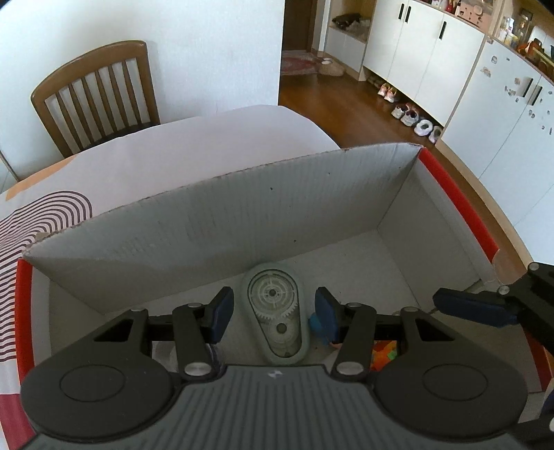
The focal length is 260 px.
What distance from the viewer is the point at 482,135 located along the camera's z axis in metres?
1.167

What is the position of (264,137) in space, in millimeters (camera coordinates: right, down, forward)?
(-13, -118, 313)

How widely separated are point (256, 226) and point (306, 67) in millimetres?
2466

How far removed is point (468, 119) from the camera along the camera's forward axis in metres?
1.215

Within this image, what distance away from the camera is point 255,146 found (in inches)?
11.91

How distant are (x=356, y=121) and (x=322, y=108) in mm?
268

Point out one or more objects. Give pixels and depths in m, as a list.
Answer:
- wooden chair (97,94): 0.693 m
- counter (193,153): 0.292 m
- pale green gear toy (275,316): 0.186 m
- open cardboard box (221,221): 0.155 m

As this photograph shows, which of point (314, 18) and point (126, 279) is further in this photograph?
point (314, 18)

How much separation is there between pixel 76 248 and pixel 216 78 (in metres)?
1.012

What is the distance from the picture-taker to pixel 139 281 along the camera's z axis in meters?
0.167

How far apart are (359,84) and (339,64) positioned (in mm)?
310

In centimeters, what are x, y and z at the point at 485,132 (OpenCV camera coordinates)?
(132.4, -62.1, 113.4)

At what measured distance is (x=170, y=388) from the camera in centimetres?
5.0

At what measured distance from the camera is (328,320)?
0.350 feet

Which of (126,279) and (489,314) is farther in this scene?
(126,279)

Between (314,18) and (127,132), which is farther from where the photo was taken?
(314,18)

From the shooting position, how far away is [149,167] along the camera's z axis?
0.908 ft

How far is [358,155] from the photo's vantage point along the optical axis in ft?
0.498
